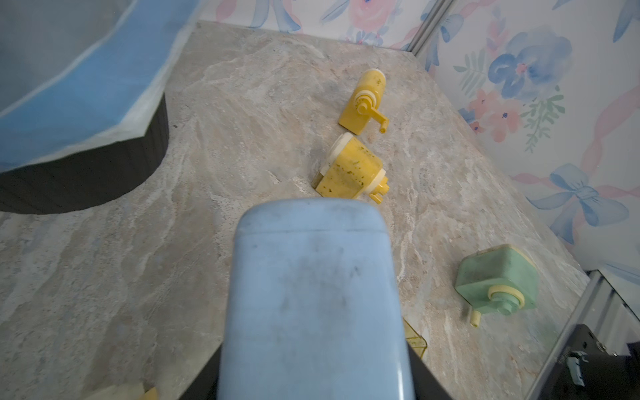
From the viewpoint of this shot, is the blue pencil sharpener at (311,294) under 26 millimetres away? no
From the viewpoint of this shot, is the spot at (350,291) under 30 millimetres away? no
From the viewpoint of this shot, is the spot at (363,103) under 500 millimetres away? yes
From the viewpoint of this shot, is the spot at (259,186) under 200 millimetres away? no
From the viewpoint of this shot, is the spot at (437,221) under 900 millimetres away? yes
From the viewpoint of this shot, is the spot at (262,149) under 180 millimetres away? no
